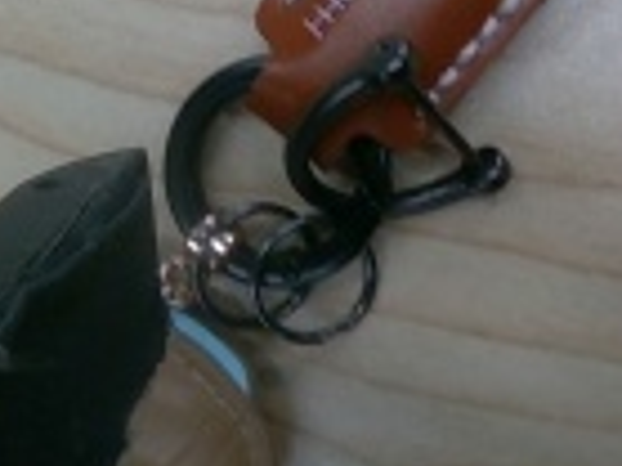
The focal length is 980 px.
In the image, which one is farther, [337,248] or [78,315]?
[337,248]

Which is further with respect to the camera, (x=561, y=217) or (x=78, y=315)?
(x=561, y=217)

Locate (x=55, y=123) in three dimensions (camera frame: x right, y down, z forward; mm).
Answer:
(-31, -14, 127)

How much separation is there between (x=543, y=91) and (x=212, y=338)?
0.050m

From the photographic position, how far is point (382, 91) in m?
0.103

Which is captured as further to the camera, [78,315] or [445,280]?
[445,280]

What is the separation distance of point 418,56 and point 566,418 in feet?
0.162

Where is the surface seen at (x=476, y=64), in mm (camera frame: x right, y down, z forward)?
(19, -19, 108)

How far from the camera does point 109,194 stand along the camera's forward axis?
88 mm

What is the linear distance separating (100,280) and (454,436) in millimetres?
57

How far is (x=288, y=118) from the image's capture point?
0.359 ft

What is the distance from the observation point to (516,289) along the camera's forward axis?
4.70 inches

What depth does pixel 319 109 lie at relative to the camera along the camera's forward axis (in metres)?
0.106

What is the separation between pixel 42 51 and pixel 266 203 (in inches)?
1.39

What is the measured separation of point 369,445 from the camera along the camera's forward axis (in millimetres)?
125

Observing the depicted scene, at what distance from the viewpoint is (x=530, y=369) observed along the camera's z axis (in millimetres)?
120

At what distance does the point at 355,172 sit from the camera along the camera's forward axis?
4.42 inches
